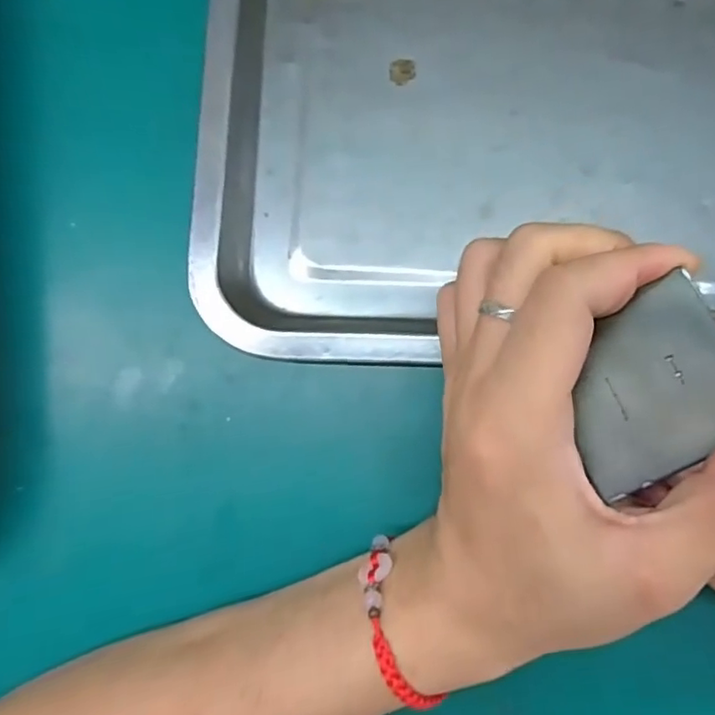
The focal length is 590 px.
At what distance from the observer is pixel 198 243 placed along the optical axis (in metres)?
0.255

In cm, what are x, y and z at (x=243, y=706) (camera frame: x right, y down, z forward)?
(-2.9, 10.0, 19.2)

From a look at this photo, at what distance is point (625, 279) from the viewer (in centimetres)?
14.4

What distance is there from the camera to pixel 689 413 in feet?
0.459

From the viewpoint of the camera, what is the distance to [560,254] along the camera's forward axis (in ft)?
0.523

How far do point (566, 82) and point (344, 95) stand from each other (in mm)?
99

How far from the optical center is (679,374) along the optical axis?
14.2 cm

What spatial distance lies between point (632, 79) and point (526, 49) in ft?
0.165

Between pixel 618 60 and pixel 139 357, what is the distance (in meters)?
0.247

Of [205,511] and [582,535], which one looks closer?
[582,535]

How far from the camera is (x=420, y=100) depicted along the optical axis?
0.258 metres

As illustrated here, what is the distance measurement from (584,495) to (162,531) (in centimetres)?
18.4

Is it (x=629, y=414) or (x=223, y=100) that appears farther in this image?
(x=223, y=100)

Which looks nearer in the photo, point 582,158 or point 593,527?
point 593,527

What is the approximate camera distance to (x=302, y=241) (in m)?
0.265

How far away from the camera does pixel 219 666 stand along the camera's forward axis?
0.678 feet

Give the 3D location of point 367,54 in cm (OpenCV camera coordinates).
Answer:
(0.8, -13.8, 26.2)

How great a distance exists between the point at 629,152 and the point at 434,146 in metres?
0.088

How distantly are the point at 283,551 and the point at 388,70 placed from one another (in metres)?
0.212

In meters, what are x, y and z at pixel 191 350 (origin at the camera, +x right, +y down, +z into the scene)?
(-0.065, -0.005, 0.272)

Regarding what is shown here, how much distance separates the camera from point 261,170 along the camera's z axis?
0.268 metres
